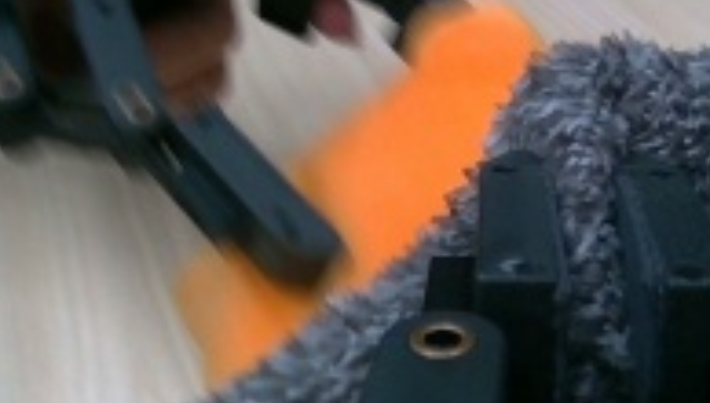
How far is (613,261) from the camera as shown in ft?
0.28

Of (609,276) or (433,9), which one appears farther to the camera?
(433,9)

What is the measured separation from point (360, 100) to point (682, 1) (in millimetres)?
168

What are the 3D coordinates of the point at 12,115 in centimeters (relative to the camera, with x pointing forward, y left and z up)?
(15.2, 5.9, 1.6)

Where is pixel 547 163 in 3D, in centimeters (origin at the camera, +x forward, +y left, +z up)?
(9.1, -2.3, 0.4)

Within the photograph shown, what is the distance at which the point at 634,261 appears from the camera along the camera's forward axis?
0.08m

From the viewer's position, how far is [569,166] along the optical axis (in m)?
0.09

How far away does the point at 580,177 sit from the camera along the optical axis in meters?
0.09

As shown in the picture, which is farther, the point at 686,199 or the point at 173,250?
the point at 173,250

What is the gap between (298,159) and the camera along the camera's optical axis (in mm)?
316

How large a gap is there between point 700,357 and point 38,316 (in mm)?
244

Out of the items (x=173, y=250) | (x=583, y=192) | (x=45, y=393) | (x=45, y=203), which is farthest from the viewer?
(x=45, y=203)

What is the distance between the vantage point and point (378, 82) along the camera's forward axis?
34.7 cm

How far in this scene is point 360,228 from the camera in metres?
0.15

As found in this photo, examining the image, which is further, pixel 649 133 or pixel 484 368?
pixel 649 133

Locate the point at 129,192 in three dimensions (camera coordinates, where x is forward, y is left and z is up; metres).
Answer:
(0.314, 0.081, 0.004)

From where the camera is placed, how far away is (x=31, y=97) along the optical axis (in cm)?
15.3

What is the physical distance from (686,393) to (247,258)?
0.325 feet

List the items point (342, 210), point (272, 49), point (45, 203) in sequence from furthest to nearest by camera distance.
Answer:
point (272, 49), point (45, 203), point (342, 210)

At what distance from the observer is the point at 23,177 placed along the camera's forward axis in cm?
32.8

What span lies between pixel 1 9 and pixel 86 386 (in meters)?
0.13

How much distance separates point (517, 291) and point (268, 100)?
0.28 m

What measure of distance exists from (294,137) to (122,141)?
0.563ft
